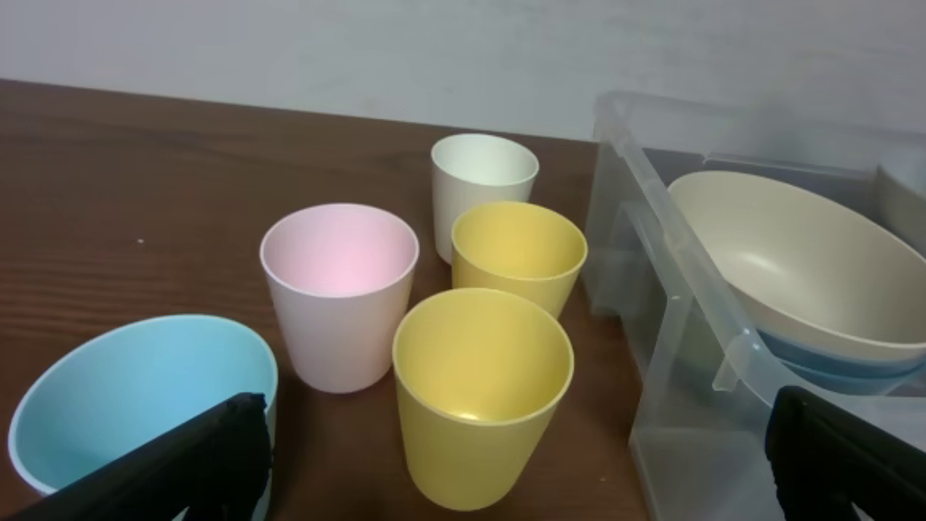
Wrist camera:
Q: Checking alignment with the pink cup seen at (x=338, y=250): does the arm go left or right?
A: left
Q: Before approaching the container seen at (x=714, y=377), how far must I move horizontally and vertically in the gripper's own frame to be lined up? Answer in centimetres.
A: right: 7.9 and down: 6.4
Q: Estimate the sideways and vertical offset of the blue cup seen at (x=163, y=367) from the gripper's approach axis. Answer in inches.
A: left: 5.5 and down: 2.7
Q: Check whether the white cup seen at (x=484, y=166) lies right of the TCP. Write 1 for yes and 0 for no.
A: 0
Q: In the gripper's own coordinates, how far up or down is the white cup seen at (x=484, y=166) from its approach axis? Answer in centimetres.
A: down: 5.5
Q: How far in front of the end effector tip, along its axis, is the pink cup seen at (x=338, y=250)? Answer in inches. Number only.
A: 7.4
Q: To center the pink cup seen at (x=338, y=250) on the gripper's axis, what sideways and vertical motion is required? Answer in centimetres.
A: left: 9.6 and down: 6.6
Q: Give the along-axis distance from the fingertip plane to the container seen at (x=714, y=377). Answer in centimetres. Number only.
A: 8.3
